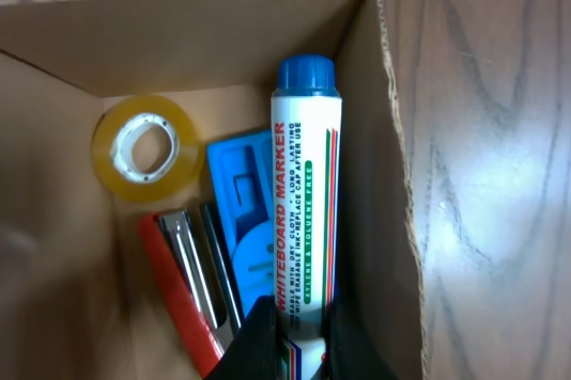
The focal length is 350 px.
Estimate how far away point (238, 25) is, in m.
0.126
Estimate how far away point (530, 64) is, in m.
0.209
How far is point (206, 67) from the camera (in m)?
0.164
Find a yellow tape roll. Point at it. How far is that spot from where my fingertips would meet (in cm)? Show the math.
Where the fingertips would meet: at (294, 315), depth ~ 9.5 cm
Yellow tape roll: at (143, 112), depth ~ 17.9 cm
Forward = object depth - fingertip depth = 17.9 - 9.5 = 8.4 cm
Right of the fingertips ~ -7.9 cm
Down from the fingertips ~ -7.5 cm
Distance = sqrt(forward**2 + right**2 + down**2) = sqrt(8.4**2 + (-7.9)**2 + (-7.5)**2) = 13.8 cm
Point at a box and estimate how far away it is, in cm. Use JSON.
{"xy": [63, 321], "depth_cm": 14.6}
